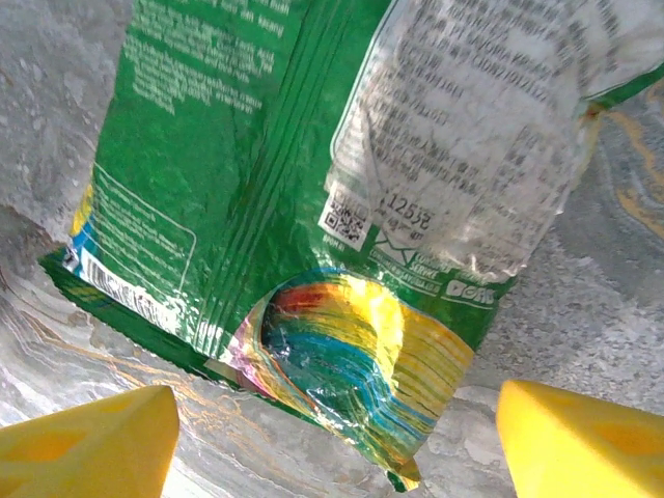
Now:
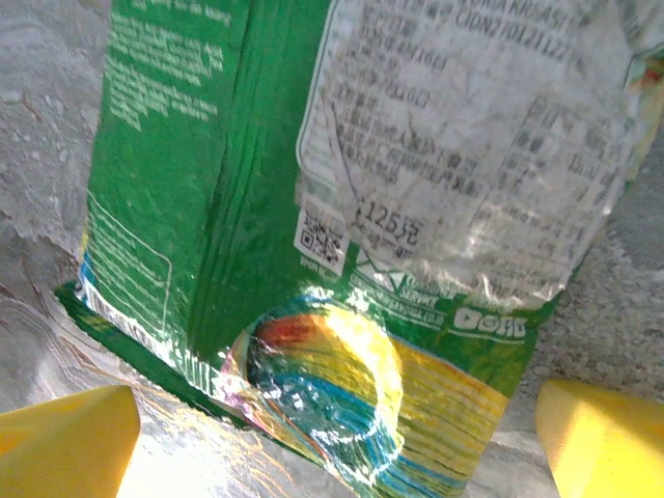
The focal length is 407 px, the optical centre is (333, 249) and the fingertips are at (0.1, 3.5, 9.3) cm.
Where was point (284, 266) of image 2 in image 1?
[307, 242]
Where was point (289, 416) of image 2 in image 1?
[289, 375]
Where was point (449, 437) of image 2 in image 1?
[431, 382]
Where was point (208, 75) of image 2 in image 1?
[257, 75]
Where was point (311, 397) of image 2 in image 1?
[319, 354]
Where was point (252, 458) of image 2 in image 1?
[230, 422]
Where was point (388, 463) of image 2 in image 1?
[382, 405]
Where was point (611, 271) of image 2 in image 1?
[549, 258]
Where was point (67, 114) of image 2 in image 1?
[47, 81]
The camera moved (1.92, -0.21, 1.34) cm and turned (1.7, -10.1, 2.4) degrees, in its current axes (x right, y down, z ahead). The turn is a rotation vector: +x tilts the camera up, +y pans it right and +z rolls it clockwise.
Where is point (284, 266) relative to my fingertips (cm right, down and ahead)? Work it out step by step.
Same point in image 1: (307, 242)
Lens distortion: small
Without the rotation = (307, 242) rotated by (-1.7, 10.1, -2.4) degrees = (379, 254)
Shift in x = 379 - 284 = 95 px
Pixels from centre = 379 - 333 = 46 px
Depth = (focal length × move right - pixels from centre × move ahead) / shift = (407 × 1.92 - 46 × 1.34) / 95 = (781.44 - 61.64) / 95 = 719.8 / 95 = 7.6 cm
Right of the camera = (x - centre x) × depth / focal length = (284 - 333) × 7.6 / 407 = -0.9 cm
Down from the camera = (y - centre y) × depth / focal length = (266 - 249) × 7.6 / 407 = 0.3 cm
Offset = (right, down, depth) - fingertips = (-0.9, 0.3, 7.6) - (0.1, 3.5, 9.3) = (-1.0, -3.2, -1.7) cm
Between the fingers? no
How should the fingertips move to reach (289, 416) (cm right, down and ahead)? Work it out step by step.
Same point in image 1: (289, 375)
Lens distortion: small
Without the rotation = (289, 375) rotated by (-1.7, 10.1, -2.4) degrees = (366, 388)
Shift in x = 366 - 289 = 77 px
Pixels from centre = 366 - 333 = 33 px
Depth = (focal length × move right - pixels from centre × move ahead) / shift = (407 × 1.92 - 33 × 1.34) / 77 = (781.44 - 44.22) / 77 = 737.22 / 77 = 9.6 cm
Right of the camera = (x - centre x) × depth / focal length = (289 - 333) × 9.6 / 407 = -1.0 cm
Down from the camera = (y - centre y) × depth / focal length = (416 - 249) × 9.6 / 407 = 3.9 cm
Offset = (right, down, depth) - fingertips = (-1.0, 3.9, 9.6) - (0.1, 3.5, 9.3) = (-1.1, 0.4, 0.3) cm
Between the fingers? yes
